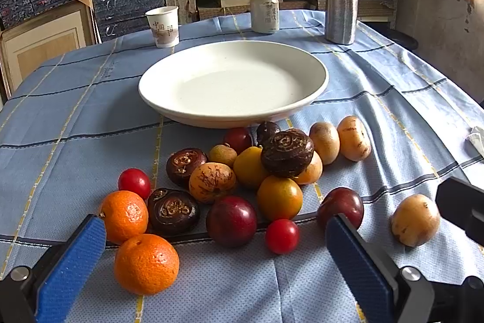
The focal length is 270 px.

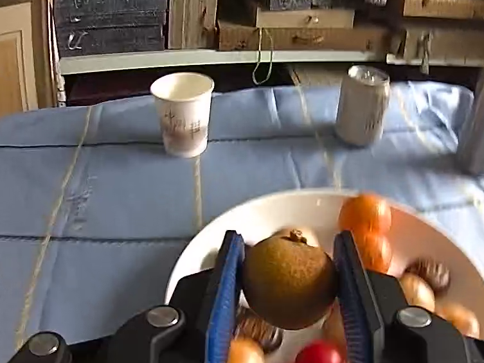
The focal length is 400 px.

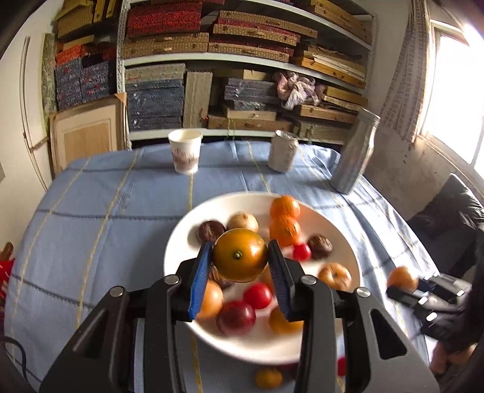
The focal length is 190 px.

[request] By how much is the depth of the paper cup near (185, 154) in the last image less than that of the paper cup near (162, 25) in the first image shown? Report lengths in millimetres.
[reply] 172 millimetres
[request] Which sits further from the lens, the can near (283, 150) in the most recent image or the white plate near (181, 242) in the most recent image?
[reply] The can
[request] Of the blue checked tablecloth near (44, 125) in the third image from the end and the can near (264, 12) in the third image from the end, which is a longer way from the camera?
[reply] The can
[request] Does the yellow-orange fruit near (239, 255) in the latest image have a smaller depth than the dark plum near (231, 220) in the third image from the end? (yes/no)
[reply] Yes
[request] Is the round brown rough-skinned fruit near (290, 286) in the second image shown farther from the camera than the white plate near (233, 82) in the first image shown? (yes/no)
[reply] No
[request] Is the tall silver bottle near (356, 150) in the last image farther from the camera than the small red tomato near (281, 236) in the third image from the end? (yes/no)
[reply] Yes
